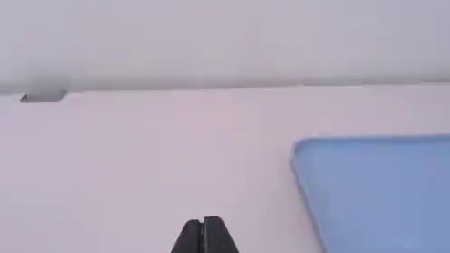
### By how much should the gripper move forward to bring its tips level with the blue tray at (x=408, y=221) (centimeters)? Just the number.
18.6

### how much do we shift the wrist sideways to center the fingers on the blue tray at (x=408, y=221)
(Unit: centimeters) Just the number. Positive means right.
19.4

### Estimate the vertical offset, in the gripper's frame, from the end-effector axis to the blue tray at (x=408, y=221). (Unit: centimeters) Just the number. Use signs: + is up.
-17.3

